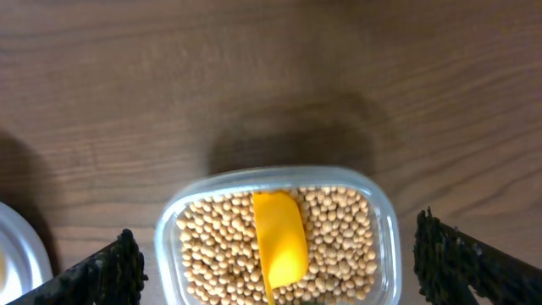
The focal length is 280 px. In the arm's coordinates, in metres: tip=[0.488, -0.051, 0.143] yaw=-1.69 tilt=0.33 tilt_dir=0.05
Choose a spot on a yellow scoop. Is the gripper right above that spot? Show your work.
Yellow scoop: at (277, 217)
Spot straight below the gripper: (276, 191)
Error right in the image ≈ 0.000 m
Error up in the image ≈ -0.019 m
Image right, in the arm's axes = (cos(yaw), sin(yaw)) = (cos(-1.69), sin(-1.69)) = (-0.119, -0.993)
Image up, in the arm's axes = (-sin(yaw), cos(yaw)) = (0.993, -0.119)
Move = error right × image right + error up × image up = 0.000 × (-0.119, -0.993) + (-0.019) × (0.993, -0.119) = (-0.019, 0.002) m
New position = tip + move = (0.488, -0.051) + (-0.019, 0.002) = (0.469, -0.049) m
Length of the move = √((-0.019)² + 0.002²) = 0.019 m
Lined up (within 0.02 m)? 0.019 < 0.02, so yes
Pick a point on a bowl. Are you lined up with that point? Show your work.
Bowl: at (289, 177)
Spot straight below the gripper: (276, 191)
Error right in the image ≈ 0.008 m
Error up in the image ≈ 0.009 m
Image right, in the arm's axes = (cos(yaw), sin(yaw)) = (cos(-1.69), sin(-1.69)) = (-0.119, -0.993)
Image up, in the arm's axes = (-sin(yaw), cos(yaw)) = (0.993, -0.119)
Move = error right × image right + error up × image up = 0.008 × (-0.119, -0.993) + 0.009 × (0.993, -0.119) = (0.008, -0.009) m
New position = tip + move = (0.488, -0.051) + (0.008, -0.009) = (0.496, -0.060) m
Length of the move = √(0.008² + (-0.009)²) = 0.012 m
Lined up (within 0.02 m)? 0.012 < 0.02, so yes
